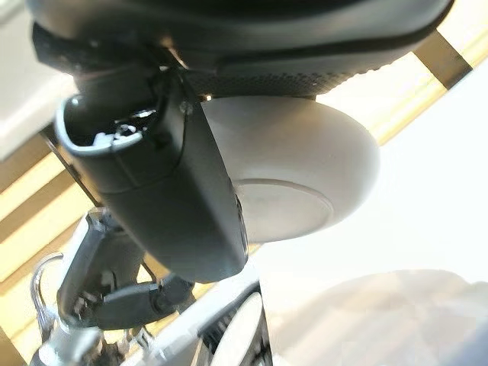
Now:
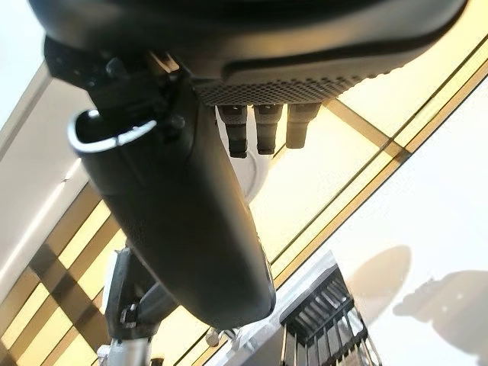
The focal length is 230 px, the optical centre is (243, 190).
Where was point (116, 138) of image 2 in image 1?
moved
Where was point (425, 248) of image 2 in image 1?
[334, 271]
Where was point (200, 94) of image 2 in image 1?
on the gripper
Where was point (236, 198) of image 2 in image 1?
moved
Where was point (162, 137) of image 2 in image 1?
on the gripper
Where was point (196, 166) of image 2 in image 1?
on the gripper
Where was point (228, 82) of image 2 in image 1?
on the gripper
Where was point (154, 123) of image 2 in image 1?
moved
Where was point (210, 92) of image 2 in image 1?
on the gripper
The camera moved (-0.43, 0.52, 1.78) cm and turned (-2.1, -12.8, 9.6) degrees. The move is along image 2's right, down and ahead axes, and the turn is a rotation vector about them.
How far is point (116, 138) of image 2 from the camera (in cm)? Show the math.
Same point in image 1: it moved, so can't triangulate
Estimated depth ≈ 5.4 cm
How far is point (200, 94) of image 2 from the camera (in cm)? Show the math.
Same point in image 1: it moves with the camera, so can't triangulate
Estimated depth ≈ 6.7 cm
